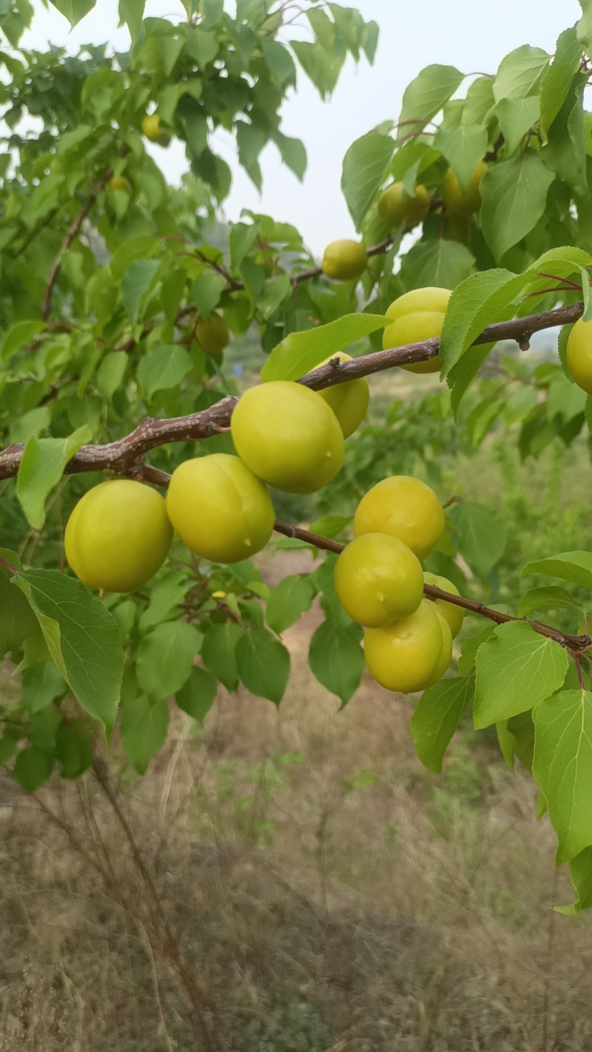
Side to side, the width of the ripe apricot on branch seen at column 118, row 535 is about 4.2 cm.
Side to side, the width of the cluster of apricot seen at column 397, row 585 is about 4.6 cm.
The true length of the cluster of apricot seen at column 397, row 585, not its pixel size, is 8.7 cm.
